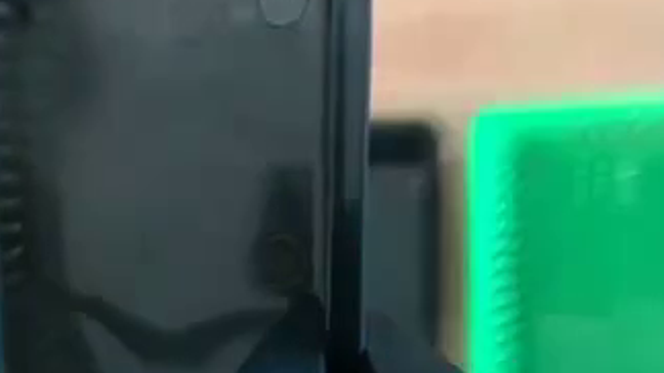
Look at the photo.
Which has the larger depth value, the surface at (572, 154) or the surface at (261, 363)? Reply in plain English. Comparing the surface at (261, 363) and the surface at (572, 154), the more distant object is the surface at (572, 154).
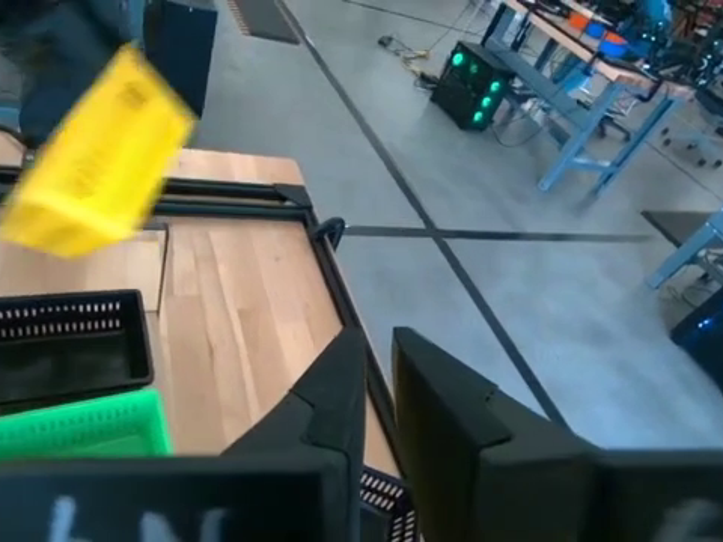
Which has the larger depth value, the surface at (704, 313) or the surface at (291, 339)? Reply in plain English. Comparing the surface at (291, 339) and the surface at (704, 313), the more distant object is the surface at (704, 313).
